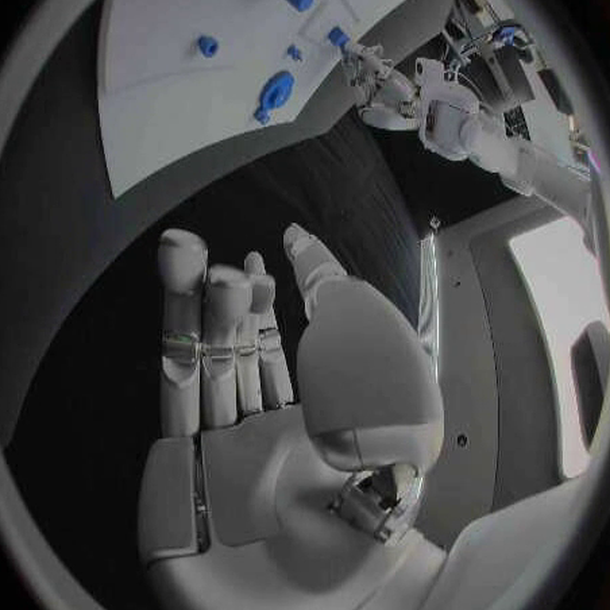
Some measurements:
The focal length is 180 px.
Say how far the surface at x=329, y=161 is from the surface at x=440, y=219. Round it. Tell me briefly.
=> Between the surface at x=329, y=161 and the surface at x=440, y=219, the distance is 2.43 metres.
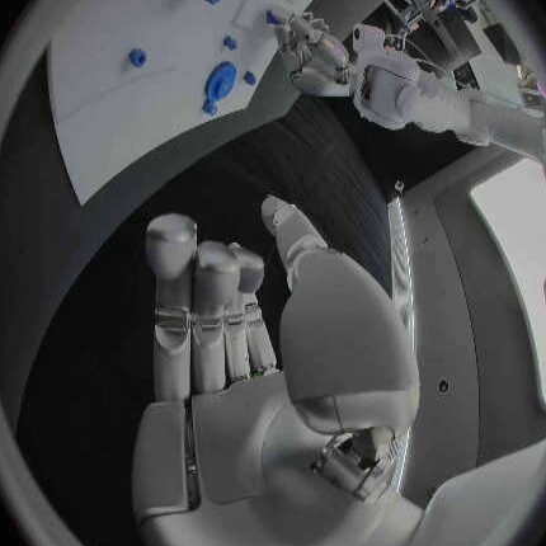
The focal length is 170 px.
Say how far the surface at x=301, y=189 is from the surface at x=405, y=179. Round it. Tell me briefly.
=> Between the surface at x=301, y=189 and the surface at x=405, y=179, the distance is 2.56 metres.
